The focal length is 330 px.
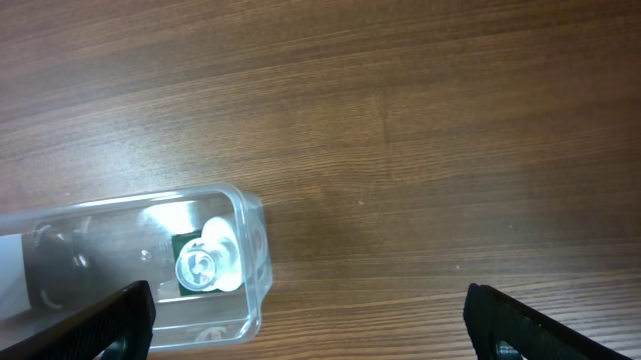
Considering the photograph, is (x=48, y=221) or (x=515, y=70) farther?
(x=48, y=221)

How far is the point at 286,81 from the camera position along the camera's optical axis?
0.36 m

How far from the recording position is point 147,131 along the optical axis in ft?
1.23

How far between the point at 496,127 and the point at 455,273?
0.16 meters

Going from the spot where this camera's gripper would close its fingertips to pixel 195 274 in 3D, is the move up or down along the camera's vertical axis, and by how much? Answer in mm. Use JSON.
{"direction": "down", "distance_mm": 63}

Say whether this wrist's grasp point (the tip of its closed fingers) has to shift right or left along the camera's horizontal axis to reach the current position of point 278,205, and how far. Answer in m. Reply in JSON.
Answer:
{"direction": "left", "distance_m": 0.042}

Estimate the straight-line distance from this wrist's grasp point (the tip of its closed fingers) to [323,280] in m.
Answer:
0.27

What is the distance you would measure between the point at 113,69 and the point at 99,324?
400mm

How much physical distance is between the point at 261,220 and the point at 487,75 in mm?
285

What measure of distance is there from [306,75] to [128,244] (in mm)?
283

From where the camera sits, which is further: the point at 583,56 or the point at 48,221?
the point at 48,221

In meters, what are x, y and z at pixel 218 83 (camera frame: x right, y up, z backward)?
(-0.112, 0.108, -0.367)

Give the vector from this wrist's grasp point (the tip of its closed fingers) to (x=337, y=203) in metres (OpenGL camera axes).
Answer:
(0.021, 0.008, -0.256)

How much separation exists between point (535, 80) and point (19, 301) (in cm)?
61.6

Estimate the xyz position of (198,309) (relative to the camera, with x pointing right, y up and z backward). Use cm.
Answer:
(-13.4, -14.8, -36.6)

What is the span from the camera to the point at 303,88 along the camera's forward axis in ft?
1.17

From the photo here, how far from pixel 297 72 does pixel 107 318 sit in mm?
322

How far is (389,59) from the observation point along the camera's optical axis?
0.35 metres

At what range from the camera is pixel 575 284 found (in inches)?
12.79

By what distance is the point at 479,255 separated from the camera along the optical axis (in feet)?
1.10

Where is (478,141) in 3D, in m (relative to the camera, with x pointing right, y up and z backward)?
(0.167, 0.039, -0.336)

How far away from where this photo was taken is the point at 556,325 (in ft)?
0.22

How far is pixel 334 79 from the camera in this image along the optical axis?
353mm

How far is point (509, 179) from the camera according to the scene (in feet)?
1.09
